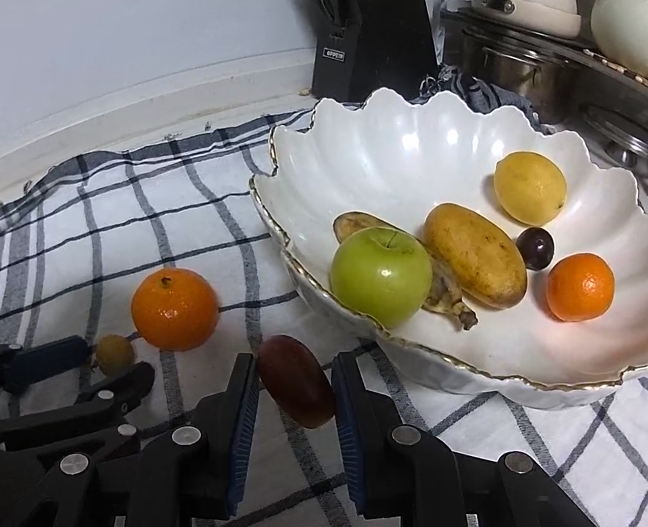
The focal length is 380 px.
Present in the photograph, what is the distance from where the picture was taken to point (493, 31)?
1.387 feet

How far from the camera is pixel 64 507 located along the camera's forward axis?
0.05 meters

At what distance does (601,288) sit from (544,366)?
0.06 m

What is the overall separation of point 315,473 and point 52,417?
11.3 centimetres

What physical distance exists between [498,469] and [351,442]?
1.39 inches

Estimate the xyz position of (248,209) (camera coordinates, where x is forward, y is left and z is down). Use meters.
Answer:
(0.293, 0.059, -0.042)

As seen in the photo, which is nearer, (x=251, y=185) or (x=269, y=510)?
(x=269, y=510)

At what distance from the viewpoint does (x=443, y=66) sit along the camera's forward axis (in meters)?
0.46

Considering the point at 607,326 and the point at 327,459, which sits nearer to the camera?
the point at 327,459

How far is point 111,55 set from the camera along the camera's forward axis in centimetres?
34.8

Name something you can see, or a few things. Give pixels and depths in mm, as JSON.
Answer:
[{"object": "dark red oblong fruit", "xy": [294, 381], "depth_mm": 111}, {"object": "scalloped white bowl", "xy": [385, 132], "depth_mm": 300}, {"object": "checked cloth", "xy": [92, 235], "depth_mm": 272}]

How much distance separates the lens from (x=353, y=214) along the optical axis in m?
0.23

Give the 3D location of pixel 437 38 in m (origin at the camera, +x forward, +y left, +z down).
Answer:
(0.490, -0.180, -0.343)

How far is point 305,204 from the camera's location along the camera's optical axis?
23.6 centimetres

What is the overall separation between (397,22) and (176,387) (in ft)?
1.46

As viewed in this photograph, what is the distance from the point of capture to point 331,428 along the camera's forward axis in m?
0.17

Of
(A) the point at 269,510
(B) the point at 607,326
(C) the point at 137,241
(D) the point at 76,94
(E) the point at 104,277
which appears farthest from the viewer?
(D) the point at 76,94

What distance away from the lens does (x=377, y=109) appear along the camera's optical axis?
0.975 feet
